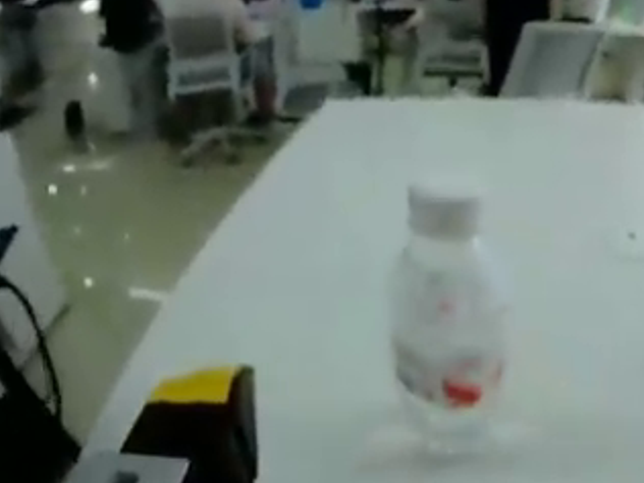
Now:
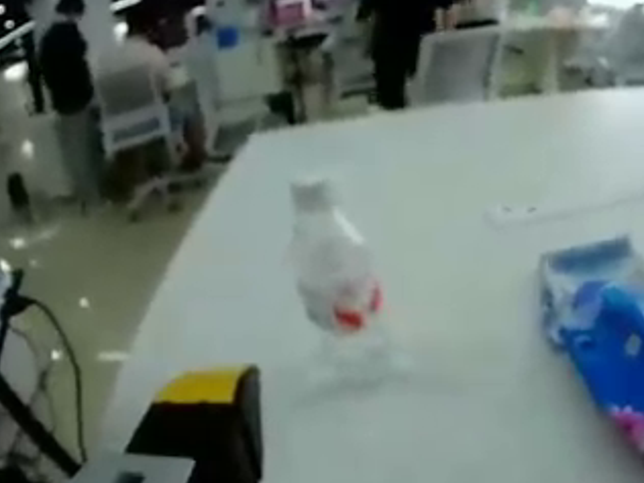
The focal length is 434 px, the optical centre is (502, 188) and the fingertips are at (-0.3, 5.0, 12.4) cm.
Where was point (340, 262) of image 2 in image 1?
[451, 302]
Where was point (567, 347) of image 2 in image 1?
out of view
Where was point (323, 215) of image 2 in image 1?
[454, 245]
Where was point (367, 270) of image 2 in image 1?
[499, 336]
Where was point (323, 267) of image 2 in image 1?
[424, 307]
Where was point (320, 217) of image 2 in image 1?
[449, 247]
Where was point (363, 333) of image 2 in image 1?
[478, 406]
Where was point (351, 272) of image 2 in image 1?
[477, 333]
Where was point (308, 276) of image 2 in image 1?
[409, 331]
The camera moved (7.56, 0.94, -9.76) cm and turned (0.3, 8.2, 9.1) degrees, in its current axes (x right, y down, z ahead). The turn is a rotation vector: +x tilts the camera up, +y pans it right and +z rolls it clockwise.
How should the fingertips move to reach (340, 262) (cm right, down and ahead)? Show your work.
Same point in image 1: (451, 302)
Lens distortion: too large to triangulate
Depth ≈ 26.7 cm
Right of the camera ≈ -10.6 cm
Down from the camera ≈ 4.9 cm
From the fingertips = (right, down, depth) - fingertips = (-10.6, 4.9, 26.7) - (-0.3, 5.0, 12.4) = (-10.3, -0.1, 14.3) cm
Between the fingers? no
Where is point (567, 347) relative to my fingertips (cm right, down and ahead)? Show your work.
Same point in image 1: out of view, so can't triangulate
Depth ≈ 31.3 cm
Right of the camera ≈ 5.0 cm
Down from the camera ≈ 12.2 cm
From the fingertips = (right, down, depth) - fingertips = (5.0, 12.2, 31.3) - (-0.3, 5.0, 12.4) = (5.3, 7.2, 18.9) cm
Between the fingers? no
